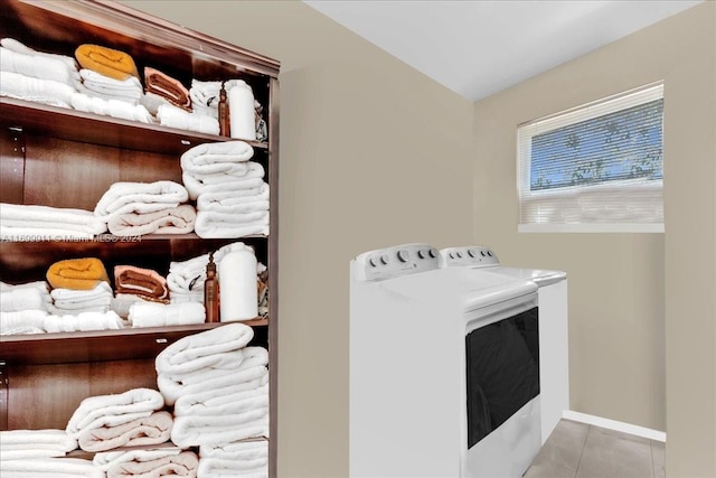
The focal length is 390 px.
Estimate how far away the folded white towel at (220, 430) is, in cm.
131.9
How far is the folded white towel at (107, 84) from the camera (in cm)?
122.8
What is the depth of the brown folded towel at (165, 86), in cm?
135.2
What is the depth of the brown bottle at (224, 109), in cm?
141.5
